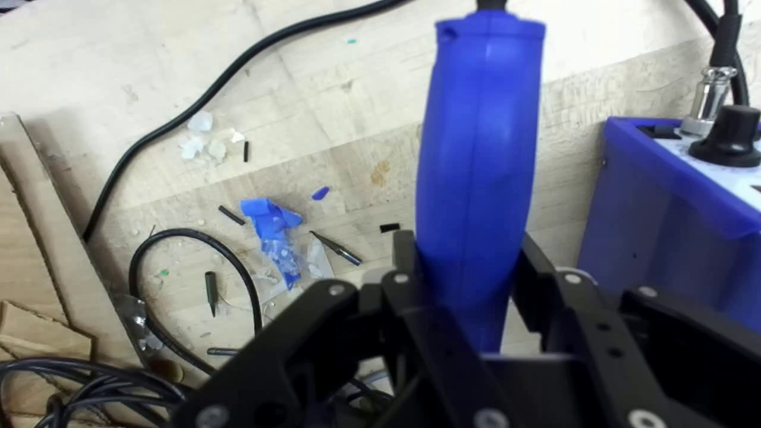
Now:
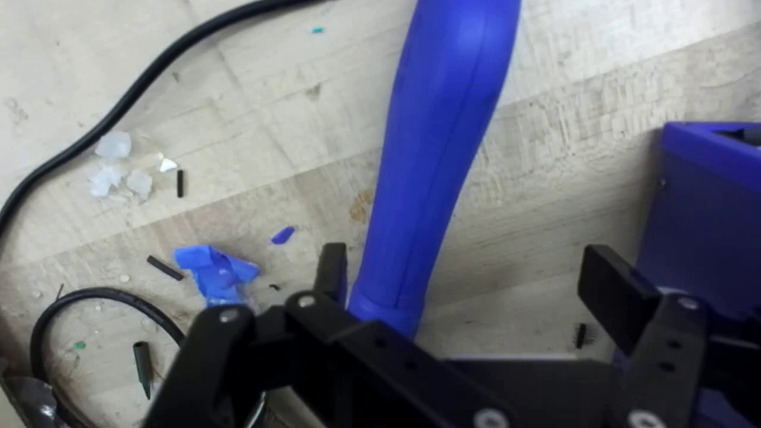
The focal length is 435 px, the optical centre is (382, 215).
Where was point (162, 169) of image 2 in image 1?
[233, 140]
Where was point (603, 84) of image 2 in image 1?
[562, 86]
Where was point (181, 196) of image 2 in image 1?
[246, 161]
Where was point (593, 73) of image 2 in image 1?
[555, 78]
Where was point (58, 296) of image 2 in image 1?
[151, 234]
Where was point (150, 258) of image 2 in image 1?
[220, 207]
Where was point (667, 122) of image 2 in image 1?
[609, 117]
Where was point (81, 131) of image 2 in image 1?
[177, 111]
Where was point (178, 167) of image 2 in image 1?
[245, 139]
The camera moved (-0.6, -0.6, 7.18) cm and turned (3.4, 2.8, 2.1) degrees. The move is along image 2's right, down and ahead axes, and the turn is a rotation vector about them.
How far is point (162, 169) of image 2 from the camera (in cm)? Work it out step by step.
Same point in image 1: (233, 140)
Lens distortion: small
Corrected for the turn = (233, 140) rotated by (-3.4, -2.8, -2.1) degrees = (208, 171)
Disparity in x = 208 - 162 = 46 px
Pixels from centre = 208 - 382 = -174 px
Depth = (focal length · move right - pixels from centre · move ahead) / disparity = (435 · (-0.6) - (-174) · 7.18) / 46 = (-261 - (-1249.32)) / 46 = 988.32 / 46 = 21.5 cm
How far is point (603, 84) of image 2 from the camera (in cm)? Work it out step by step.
Same point in image 1: (562, 86)
Lens distortion: small
Corrected for the turn = (562, 86) rotated by (-3.4, -2.8, -2.1) degrees = (531, 110)
Disparity in x = 531 - 603 = -72 px
Pixels from centre = 531 - 382 = 149 px
Depth = (focal length · move right - pixels from centre · move ahead) / disparity = (435 · (-0.6) - 149 · 7.18) / (-72) = (-261 - 1069.82) / (-72) = -1330.82 / (-72) = 18.5 cm
